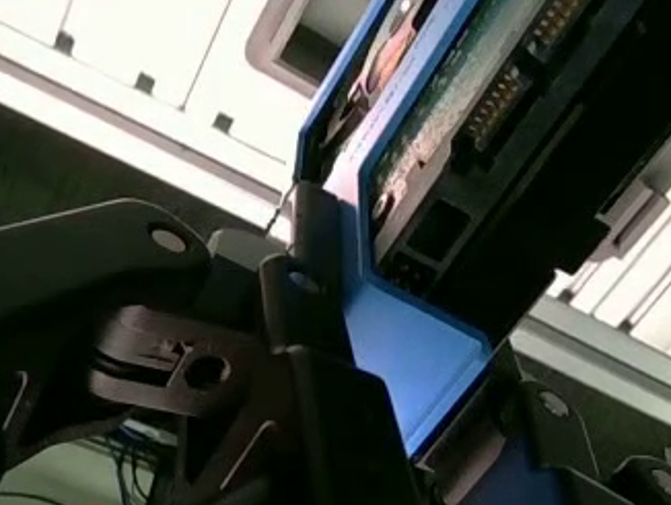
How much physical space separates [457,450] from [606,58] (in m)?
0.063

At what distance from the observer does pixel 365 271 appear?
0.128m

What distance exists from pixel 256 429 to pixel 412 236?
0.045 m

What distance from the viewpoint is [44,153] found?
1261 mm

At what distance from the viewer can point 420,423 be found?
134 mm

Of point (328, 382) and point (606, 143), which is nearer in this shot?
point (328, 382)

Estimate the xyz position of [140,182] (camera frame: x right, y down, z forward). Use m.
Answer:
(-0.303, -0.107, 1.280)

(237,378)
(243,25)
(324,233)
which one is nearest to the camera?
(237,378)

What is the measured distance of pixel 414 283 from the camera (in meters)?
0.129

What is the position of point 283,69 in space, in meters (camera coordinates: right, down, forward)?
(-0.022, -0.075, 0.345)

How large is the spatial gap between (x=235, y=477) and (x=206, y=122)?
317mm

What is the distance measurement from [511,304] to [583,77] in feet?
0.114

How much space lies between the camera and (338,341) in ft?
0.350

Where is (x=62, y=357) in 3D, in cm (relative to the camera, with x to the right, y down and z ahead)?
(-3.3, 1.3, 9.6)

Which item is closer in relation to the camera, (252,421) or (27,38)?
(252,421)

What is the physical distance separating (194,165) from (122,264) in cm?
31.1

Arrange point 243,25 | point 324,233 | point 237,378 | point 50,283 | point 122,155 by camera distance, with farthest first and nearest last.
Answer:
point 122,155
point 243,25
point 324,233
point 237,378
point 50,283

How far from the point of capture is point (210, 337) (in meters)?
0.107

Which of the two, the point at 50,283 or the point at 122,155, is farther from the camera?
the point at 122,155

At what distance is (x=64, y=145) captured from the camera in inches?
49.46

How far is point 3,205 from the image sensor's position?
51.22 inches

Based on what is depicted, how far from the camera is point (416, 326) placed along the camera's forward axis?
0.413 feet
